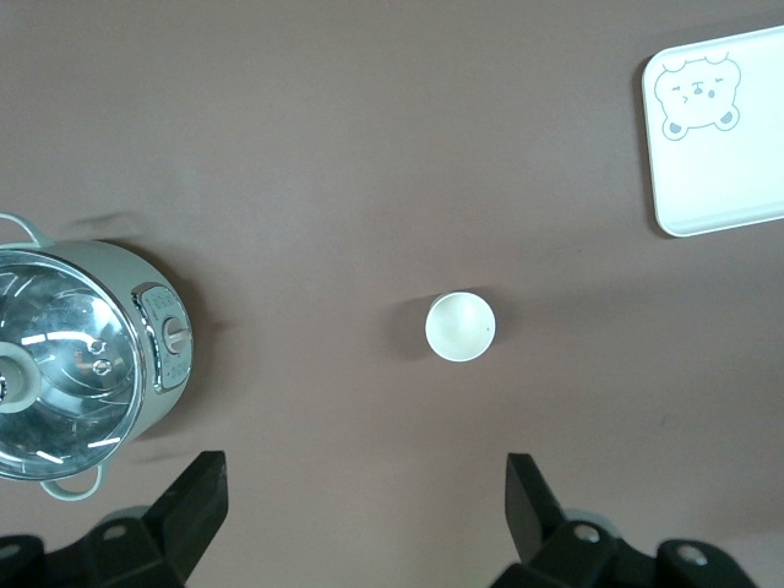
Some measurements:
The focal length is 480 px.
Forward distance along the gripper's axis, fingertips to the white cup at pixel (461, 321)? 0.436 meters
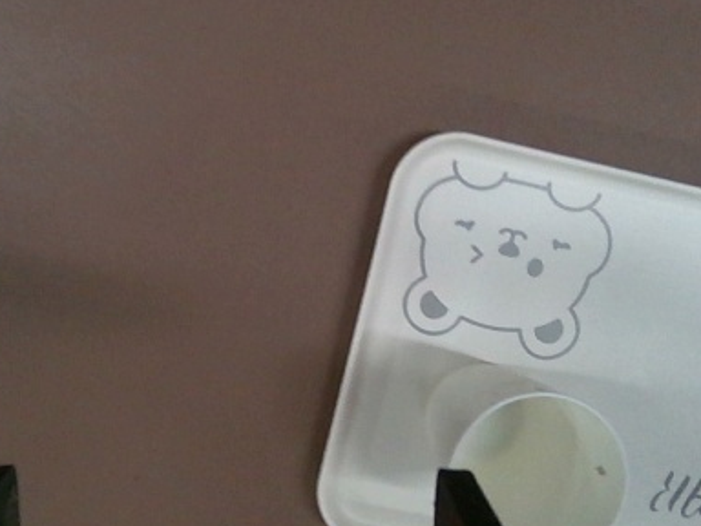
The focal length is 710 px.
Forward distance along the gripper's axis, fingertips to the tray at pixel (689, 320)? 0.204 meters
